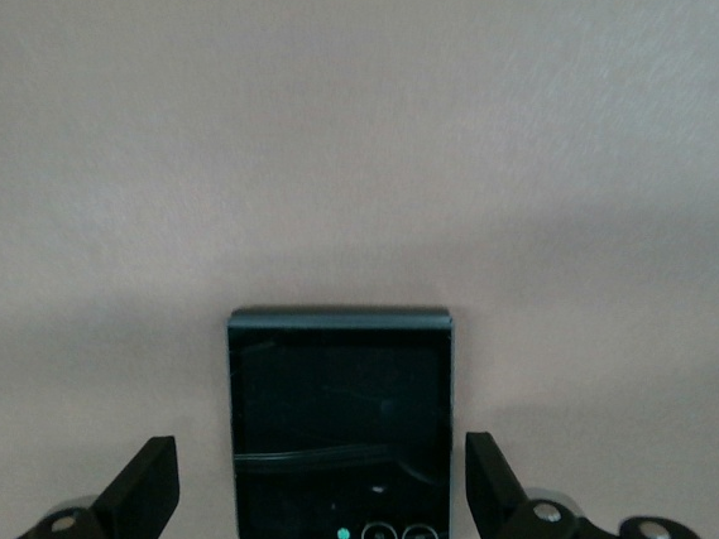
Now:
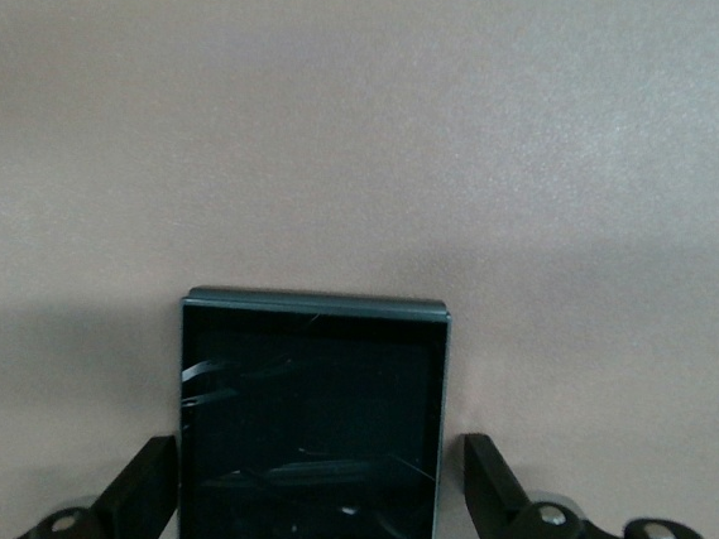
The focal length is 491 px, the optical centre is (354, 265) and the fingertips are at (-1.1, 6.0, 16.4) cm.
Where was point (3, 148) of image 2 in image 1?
[56, 183]
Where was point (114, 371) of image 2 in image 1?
[161, 361]
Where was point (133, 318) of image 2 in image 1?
[177, 319]
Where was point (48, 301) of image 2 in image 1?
[96, 304]
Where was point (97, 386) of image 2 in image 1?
[146, 373]
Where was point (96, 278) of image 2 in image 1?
[143, 287]
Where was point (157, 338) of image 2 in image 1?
[201, 337]
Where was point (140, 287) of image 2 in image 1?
[183, 294]
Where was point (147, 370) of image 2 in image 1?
[192, 361]
